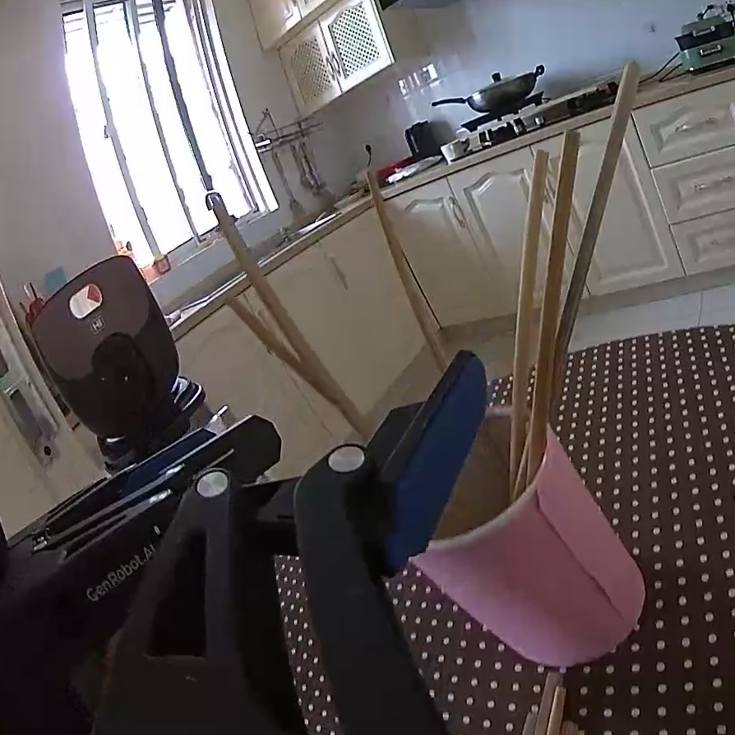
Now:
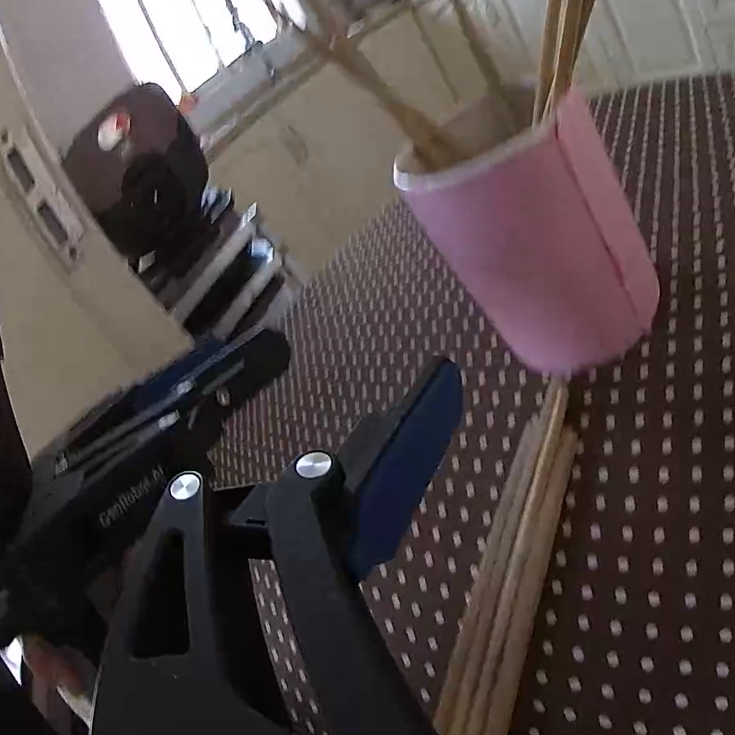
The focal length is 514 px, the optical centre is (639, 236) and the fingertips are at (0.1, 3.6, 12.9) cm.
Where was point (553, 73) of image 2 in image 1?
[527, 430]
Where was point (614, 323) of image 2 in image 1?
[604, 629]
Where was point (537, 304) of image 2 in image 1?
[532, 620]
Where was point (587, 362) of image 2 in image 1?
[581, 660]
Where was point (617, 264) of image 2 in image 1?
[601, 586]
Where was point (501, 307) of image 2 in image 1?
[499, 621]
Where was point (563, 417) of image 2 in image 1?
[562, 712]
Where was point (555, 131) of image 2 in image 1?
[536, 499]
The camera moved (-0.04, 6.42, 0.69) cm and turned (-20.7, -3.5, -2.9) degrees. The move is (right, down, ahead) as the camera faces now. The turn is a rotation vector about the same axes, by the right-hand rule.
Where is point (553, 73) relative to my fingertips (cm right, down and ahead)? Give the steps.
Same point in image 1: (527, 430)
Lens distortion: too large to triangulate
Depth by eye ≈ 18.2 cm
Right of the camera ≈ -3.2 cm
Down from the camera ≈ -6.1 cm
Offset = (right, down, depth) − fingertips = (-3.2, -6.1, 18.2) − (0.1, 3.6, 12.9) = (-3.3, -9.7, 5.3) cm
Would closing now pinch that exact spot? no
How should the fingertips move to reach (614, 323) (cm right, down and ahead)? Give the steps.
Same point in image 1: (604, 629)
Lens distortion: too large to triangulate
Depth by eye ≈ 22.4 cm
Right of the camera = (x − centre x) × depth ÷ focal length = (614 − 639) × 22.4 ÷ 514 = -1.1 cm
Down from the camera = (y − centre y) × depth ÷ focal length = (323 − 236) × 22.4 ÷ 514 = 3.8 cm
Offset = (right, down, depth) − fingertips = (-1.1, 3.8, 22.4) − (0.1, 3.6, 12.9) = (-1.2, 0.2, 9.5) cm
Would closing now pinch that exact spot? no
